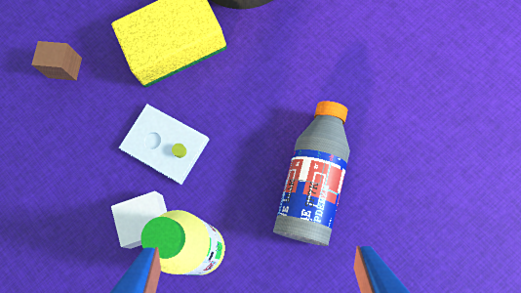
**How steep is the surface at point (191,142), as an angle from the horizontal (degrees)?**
approx. 0 degrees

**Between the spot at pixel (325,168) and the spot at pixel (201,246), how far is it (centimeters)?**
approx. 13.0 centimetres

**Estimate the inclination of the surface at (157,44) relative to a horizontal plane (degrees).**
approx. 0 degrees

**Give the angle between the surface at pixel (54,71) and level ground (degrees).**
approx. 89 degrees

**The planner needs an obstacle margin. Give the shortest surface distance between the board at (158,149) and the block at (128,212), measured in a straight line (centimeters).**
approx. 1.9 centimetres

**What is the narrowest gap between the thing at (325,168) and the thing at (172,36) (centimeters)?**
approx. 12.4 centimetres

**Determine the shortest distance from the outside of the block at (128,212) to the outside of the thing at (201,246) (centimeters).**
approx. 0.6 centimetres

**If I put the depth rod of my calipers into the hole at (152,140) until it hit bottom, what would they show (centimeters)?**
approx. 0.4 centimetres

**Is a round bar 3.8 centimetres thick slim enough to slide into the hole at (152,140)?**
no

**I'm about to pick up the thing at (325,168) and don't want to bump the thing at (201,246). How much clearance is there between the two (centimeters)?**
approx. 5.1 centimetres

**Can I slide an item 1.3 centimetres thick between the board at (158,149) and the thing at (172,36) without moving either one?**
yes

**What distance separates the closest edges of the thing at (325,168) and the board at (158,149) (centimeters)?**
approx. 9.2 centimetres

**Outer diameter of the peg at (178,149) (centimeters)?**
approx. 1.4 centimetres

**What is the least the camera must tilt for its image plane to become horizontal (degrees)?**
approx. 18 degrees

